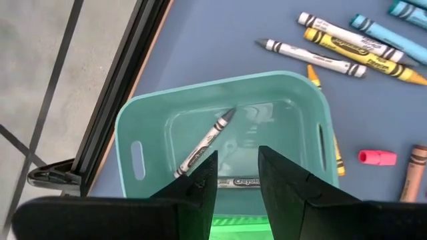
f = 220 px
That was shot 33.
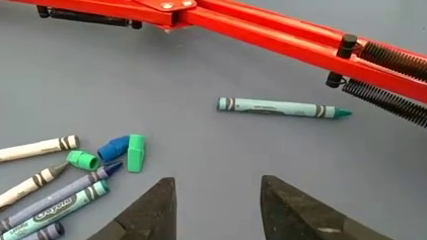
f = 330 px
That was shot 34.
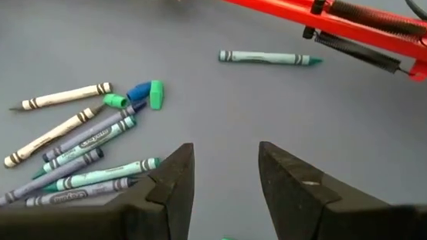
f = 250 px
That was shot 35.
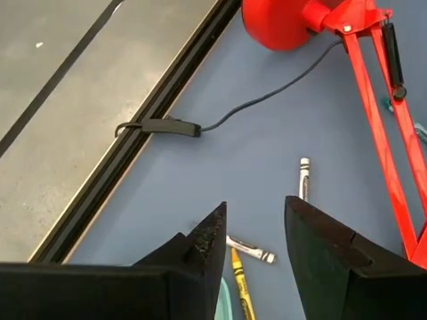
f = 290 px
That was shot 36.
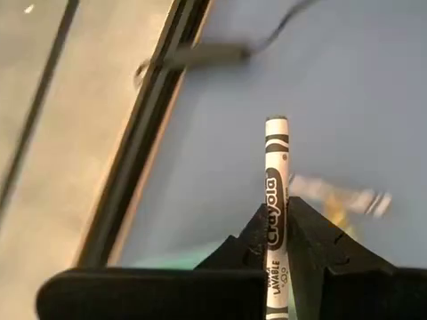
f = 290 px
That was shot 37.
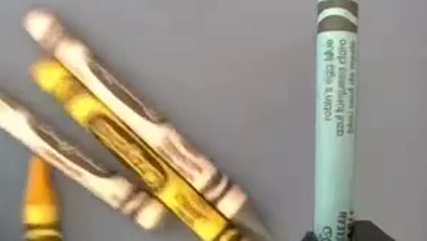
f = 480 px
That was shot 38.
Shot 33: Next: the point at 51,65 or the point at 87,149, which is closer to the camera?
The point at 87,149
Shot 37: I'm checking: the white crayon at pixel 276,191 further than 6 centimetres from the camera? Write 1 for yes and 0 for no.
1
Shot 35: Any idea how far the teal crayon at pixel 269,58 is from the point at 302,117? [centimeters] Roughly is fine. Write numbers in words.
Six centimetres
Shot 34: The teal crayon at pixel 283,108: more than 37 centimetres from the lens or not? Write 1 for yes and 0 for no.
0
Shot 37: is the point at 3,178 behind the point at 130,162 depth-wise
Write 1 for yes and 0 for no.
1
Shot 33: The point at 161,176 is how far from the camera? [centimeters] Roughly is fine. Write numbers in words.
Twenty-one centimetres
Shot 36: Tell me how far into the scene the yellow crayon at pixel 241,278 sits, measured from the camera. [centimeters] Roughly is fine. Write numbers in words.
Twenty-six centimetres
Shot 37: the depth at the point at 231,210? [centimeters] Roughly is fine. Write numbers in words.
Twenty-two centimetres
